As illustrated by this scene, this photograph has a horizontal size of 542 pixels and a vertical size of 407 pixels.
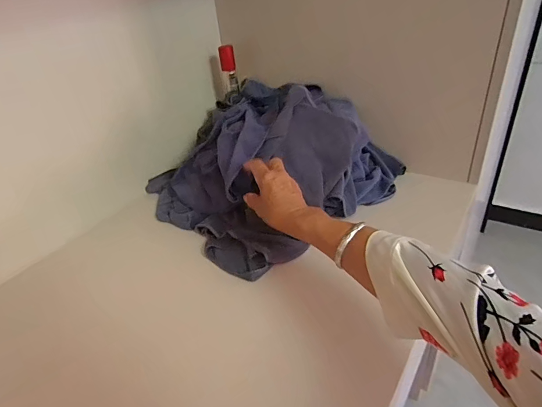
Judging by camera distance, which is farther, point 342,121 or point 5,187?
point 5,187

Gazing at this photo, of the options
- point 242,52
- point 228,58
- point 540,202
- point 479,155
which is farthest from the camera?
point 540,202

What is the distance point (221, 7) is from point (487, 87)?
1.909 feet

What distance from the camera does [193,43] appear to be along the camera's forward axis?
82.3 cm

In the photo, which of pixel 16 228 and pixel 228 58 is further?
pixel 228 58

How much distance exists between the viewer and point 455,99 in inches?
26.38

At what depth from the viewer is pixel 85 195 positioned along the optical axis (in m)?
0.785

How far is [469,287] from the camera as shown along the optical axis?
0.977 feet

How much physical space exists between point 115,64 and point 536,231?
1661 millimetres

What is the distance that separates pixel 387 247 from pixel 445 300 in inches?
2.92

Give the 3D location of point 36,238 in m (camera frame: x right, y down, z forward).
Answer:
(-0.458, 0.068, 0.723)

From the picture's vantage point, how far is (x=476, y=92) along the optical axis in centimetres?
63.5

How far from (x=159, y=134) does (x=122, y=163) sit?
105 millimetres

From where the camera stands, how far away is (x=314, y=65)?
2.834 feet

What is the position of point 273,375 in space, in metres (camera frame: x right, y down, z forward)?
(0.003, 0.213, 0.458)

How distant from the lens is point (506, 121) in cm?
104.4

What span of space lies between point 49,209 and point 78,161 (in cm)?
11.5

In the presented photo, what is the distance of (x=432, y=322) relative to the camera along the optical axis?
1.027 ft

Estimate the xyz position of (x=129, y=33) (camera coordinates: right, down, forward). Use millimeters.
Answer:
(-290, -350, 759)

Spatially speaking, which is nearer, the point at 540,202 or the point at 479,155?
the point at 479,155

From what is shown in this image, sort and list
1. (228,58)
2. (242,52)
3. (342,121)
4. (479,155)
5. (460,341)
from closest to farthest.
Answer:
(460,341), (342,121), (479,155), (228,58), (242,52)

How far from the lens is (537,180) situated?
1433mm

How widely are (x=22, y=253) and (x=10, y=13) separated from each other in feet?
1.473
